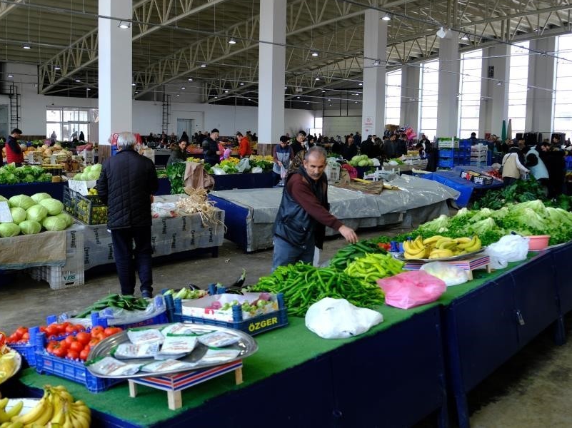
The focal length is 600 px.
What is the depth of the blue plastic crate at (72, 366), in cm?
223.2
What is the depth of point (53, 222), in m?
6.164
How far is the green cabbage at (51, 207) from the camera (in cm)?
635.5
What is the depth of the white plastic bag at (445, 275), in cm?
375.8
